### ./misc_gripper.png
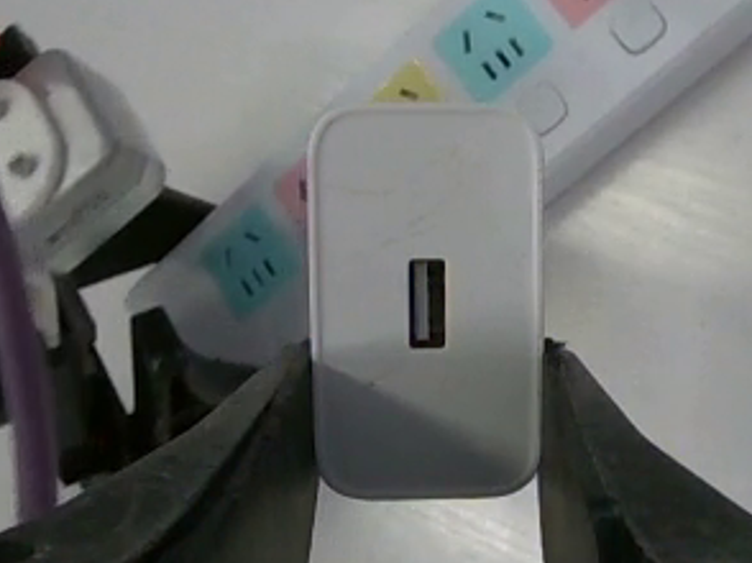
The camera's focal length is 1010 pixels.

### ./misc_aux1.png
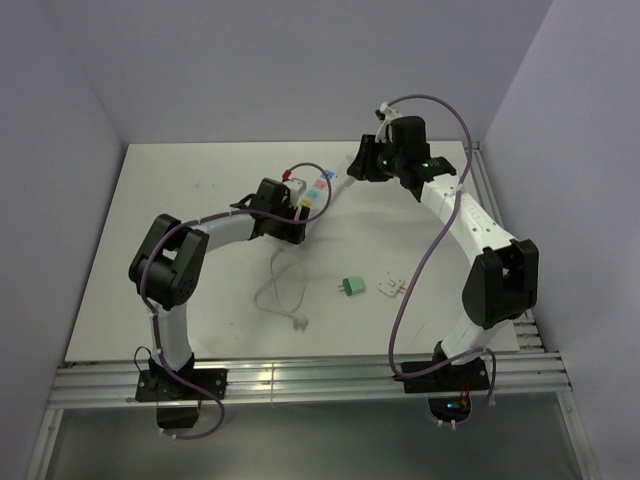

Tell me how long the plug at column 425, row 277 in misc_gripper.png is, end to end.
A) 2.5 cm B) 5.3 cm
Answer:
B
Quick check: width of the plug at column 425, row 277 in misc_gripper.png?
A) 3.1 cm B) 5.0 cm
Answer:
A
